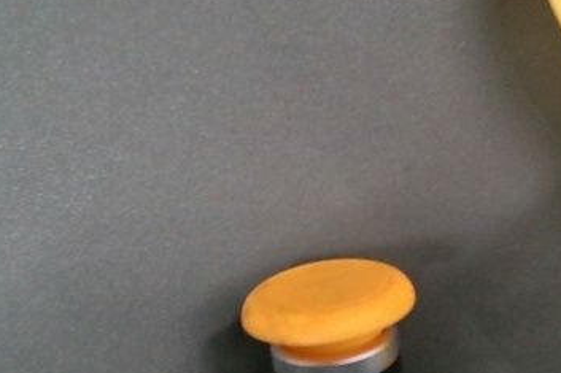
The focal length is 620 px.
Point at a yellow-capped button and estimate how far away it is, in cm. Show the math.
Location: (328, 308)
Edge pixels: (242, 309), (410, 309)
Apparent size = 410 − 242 = 168 px
Actual size ≈ 3.7 cm
Depth = focal length × actual size ÷ apparent size = 620 × 3.7 ÷ 168 = 13.7 cm
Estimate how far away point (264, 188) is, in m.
0.15
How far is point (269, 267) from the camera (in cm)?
15.6
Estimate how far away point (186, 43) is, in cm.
14.5
